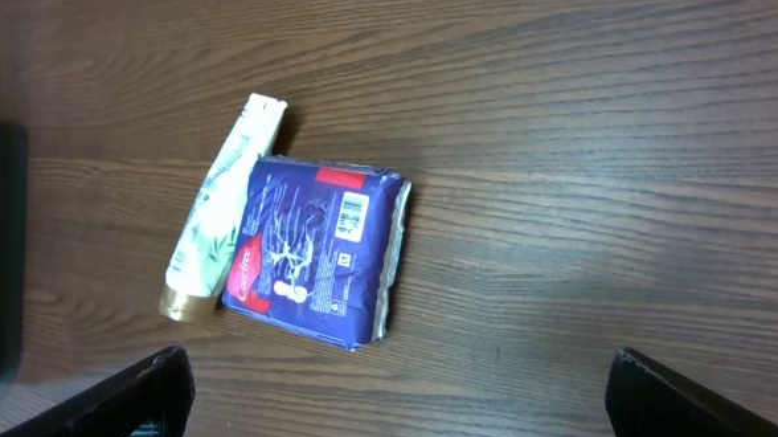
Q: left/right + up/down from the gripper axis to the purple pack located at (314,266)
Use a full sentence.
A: To line the gripper up with the purple pack located at (314,266) in its own frame, it should move 6cm left and 9cm down.
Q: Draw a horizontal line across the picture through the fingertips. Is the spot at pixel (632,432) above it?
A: No.
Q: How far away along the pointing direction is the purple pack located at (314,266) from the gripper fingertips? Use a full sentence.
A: The approach-axis offset between the TCP and the purple pack located at (314,266) is 19cm.
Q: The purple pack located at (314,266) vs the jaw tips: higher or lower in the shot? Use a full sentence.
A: In the shot, the purple pack located at (314,266) appears higher than the jaw tips.
